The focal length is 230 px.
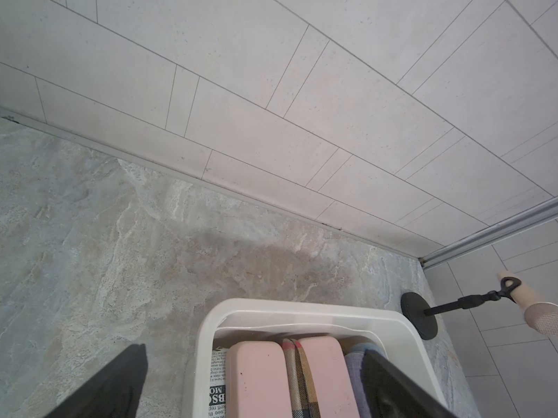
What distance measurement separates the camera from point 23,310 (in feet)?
0.84

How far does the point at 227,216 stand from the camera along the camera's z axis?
0.49 meters

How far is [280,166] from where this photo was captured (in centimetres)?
52.3

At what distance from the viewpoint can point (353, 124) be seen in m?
0.46

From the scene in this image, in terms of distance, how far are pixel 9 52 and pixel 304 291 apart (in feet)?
2.06

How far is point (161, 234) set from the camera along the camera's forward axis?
39.9 cm

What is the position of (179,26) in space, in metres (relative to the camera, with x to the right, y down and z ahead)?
(-0.141, -0.237, 0.325)

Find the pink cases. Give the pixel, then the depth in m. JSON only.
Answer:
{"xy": [257, 376], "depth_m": 0.237}

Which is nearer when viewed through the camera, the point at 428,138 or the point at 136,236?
the point at 136,236

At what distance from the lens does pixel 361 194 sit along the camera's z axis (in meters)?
0.60

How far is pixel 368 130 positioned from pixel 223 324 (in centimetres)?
41.4

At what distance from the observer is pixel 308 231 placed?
59.6cm

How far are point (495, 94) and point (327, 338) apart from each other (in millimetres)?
457

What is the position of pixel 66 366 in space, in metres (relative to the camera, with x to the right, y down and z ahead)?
(-0.259, 0.180, 0.252)

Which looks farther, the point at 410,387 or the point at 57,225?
the point at 57,225

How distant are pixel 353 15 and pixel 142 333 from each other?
1.645ft

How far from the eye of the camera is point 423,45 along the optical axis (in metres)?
0.37

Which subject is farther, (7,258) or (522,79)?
(522,79)
